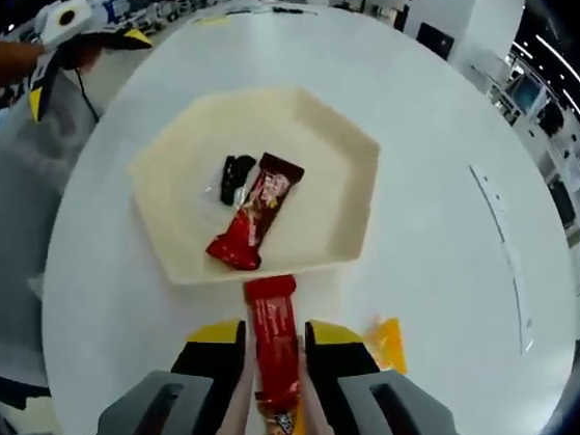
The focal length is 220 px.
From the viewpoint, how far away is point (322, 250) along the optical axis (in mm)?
158

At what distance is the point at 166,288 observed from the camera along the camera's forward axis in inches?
5.60

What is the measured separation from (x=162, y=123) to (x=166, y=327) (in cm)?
24.1

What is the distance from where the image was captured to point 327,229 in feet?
0.551

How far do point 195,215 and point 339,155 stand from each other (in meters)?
0.143

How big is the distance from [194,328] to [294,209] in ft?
0.390

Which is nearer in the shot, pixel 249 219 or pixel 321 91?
pixel 249 219

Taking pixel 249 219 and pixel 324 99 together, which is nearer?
pixel 249 219

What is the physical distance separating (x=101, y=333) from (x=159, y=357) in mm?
63

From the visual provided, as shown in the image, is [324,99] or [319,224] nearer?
[319,224]

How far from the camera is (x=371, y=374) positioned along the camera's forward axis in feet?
0.188

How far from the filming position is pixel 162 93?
0.269 meters

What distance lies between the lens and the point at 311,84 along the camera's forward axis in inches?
11.44

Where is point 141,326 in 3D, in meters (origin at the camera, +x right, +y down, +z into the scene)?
(-0.112, 0.083, 0.125)

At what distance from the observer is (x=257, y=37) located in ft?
1.366

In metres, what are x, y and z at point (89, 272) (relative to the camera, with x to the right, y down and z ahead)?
(-0.185, 0.049, 0.136)

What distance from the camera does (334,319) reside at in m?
0.143

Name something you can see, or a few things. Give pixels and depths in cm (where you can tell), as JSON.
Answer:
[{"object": "paper strip", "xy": [508, 257]}, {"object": "cream hexagonal tray", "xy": [348, 153], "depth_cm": 20.1}, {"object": "red snack bar", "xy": [255, 210], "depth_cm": 15.7}]
